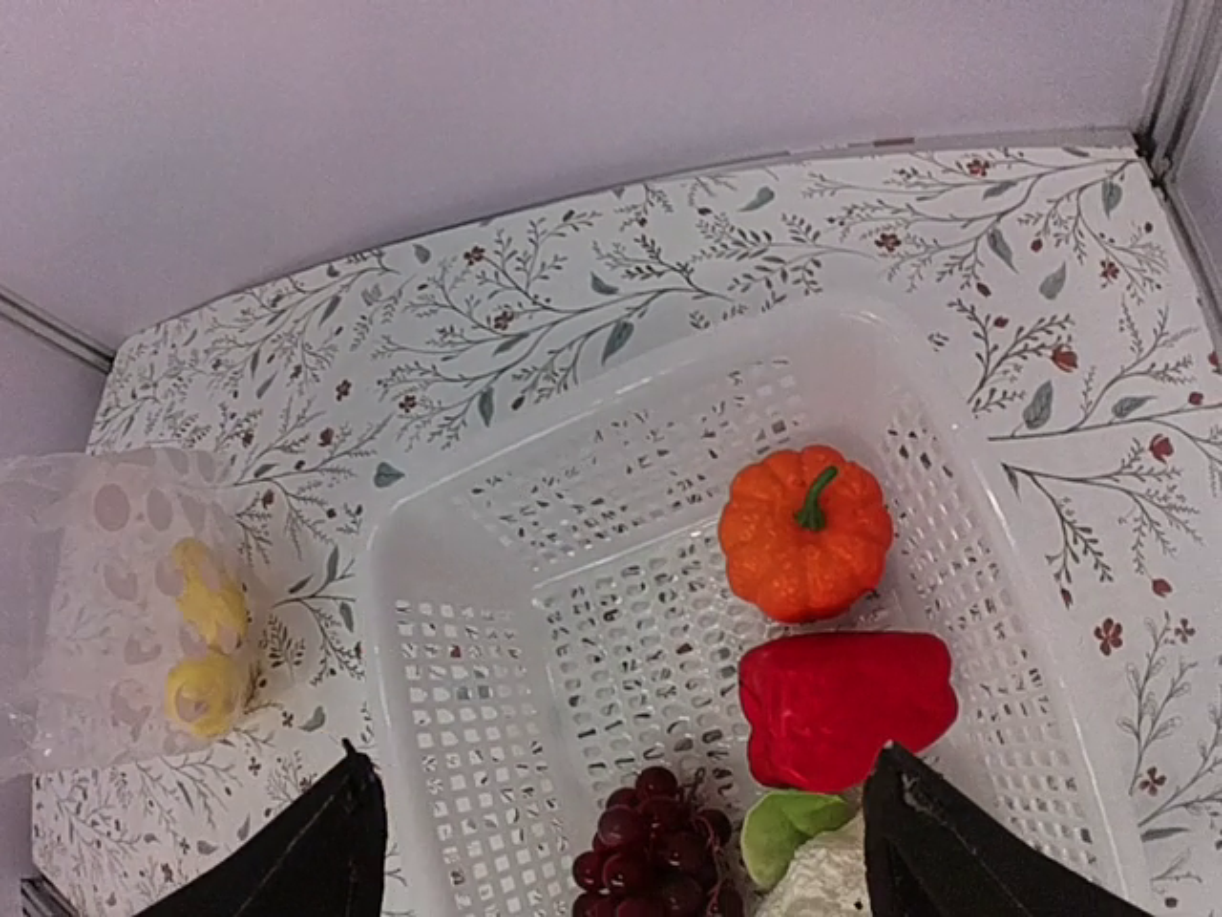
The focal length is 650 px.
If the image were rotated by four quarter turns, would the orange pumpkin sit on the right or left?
right
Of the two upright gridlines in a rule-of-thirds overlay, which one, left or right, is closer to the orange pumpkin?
right
